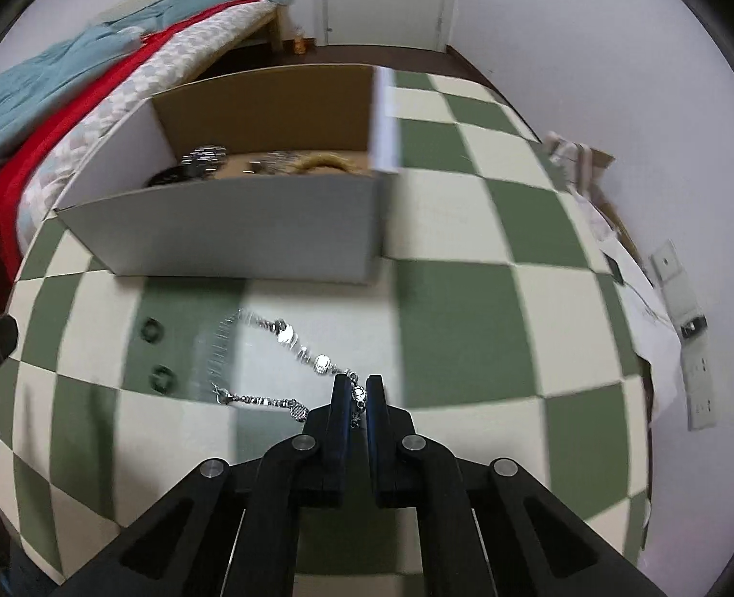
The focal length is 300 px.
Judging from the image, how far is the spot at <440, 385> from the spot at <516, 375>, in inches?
around 1.6 inches
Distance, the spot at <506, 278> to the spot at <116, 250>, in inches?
around 8.8 inches
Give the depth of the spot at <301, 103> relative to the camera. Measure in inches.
around 6.5 inches
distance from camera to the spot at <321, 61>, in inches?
around 52.4 inches
